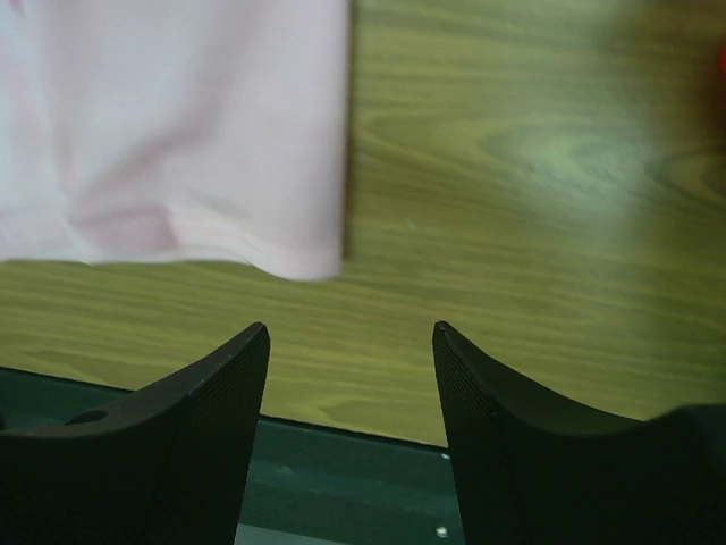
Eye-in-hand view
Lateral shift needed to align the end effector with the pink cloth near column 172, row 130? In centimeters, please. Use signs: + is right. -7.5
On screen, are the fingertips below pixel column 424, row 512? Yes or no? No.
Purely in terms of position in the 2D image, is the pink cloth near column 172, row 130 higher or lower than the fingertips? Higher.
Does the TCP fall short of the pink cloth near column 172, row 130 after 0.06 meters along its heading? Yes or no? Yes.
